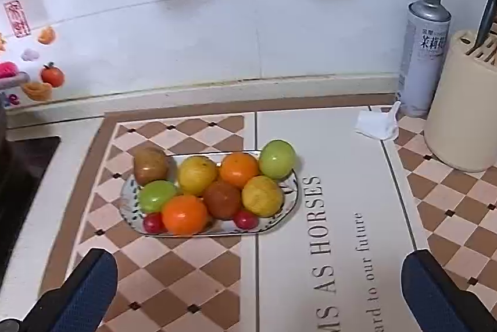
> Would the brownish fruit @ [223, 198] make it through a 70 mm-wide passage?
yep
> Camera-to-spray can range? Measure in millimetres. Digits only.
519
> What's the camera's distance to the patterned oval plate? Measure in millimetres. Digits only.
529
